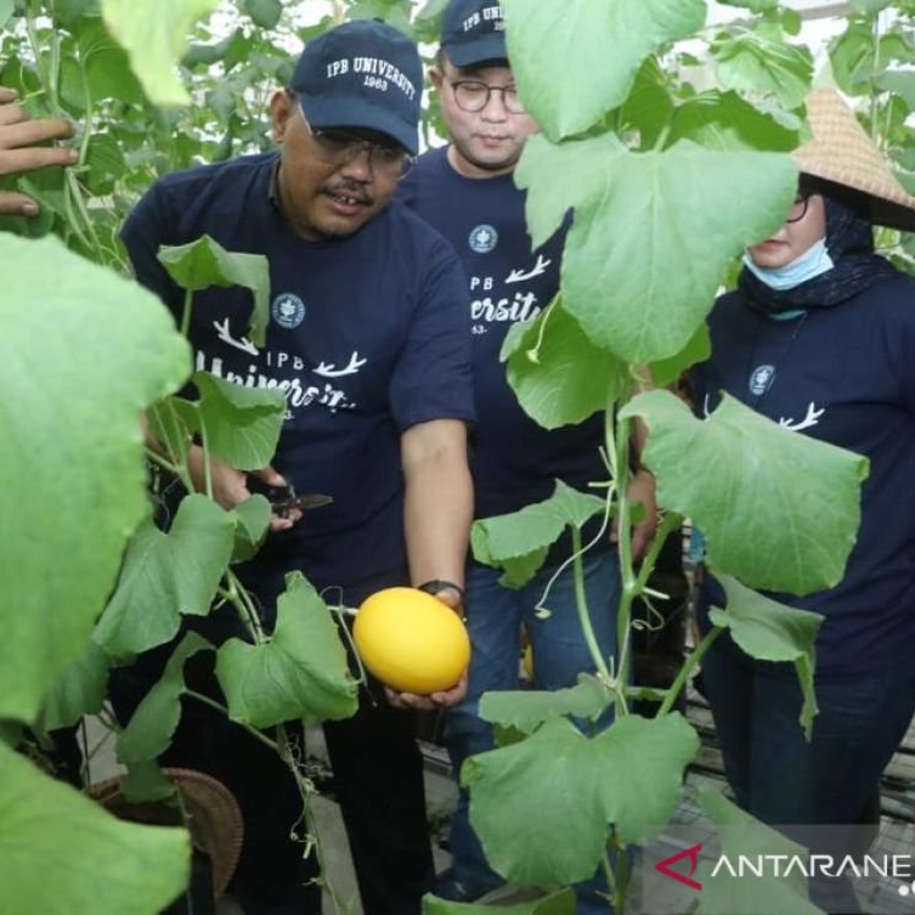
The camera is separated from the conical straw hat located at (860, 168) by 2.22 metres.
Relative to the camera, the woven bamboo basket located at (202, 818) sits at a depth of 2.12 metres.
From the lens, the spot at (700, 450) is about 1.38 metres away.
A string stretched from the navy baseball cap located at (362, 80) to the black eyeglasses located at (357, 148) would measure 0.10 metres.
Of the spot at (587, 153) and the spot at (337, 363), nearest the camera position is the spot at (587, 153).
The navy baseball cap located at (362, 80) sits 2.14 metres from the camera.
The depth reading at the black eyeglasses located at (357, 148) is 2.19 metres.
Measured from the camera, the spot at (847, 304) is 2.24 metres away.
